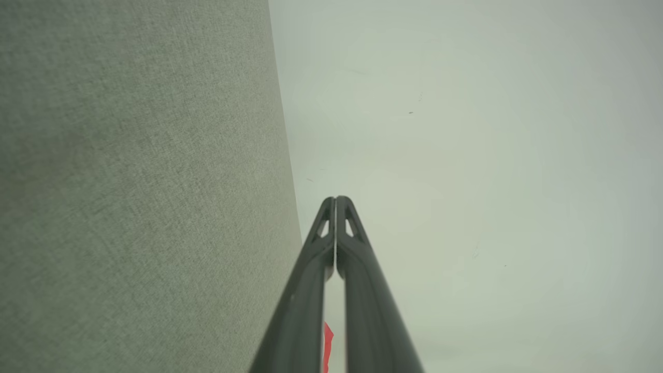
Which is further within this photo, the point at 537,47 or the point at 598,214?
the point at 598,214

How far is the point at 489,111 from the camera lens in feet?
1.19

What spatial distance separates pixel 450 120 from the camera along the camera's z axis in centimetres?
37.9

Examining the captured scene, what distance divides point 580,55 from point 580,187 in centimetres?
19.8

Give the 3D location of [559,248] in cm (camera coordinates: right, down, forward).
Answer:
(40.7, 9.4, 43.9)

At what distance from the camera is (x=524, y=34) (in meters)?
0.33

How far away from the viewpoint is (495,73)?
1.140 ft

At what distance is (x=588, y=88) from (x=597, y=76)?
25 mm

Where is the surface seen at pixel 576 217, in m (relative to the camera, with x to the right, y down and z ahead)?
(0.411, 0.035, 0.410)

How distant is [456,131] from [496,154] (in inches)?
2.80

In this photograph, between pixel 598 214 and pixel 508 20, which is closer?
pixel 508 20

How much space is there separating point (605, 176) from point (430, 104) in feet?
1.03

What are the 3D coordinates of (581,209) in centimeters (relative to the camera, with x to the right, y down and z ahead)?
(41.5, 2.1, 40.4)

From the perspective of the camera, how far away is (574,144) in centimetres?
36.9

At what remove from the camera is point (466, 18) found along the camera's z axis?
33.8cm

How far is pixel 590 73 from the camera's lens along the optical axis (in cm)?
35.0

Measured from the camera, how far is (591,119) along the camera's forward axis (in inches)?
14.37

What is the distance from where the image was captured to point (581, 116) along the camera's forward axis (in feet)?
1.19

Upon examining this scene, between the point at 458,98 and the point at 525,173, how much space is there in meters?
0.16

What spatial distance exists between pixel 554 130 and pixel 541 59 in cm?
10.3
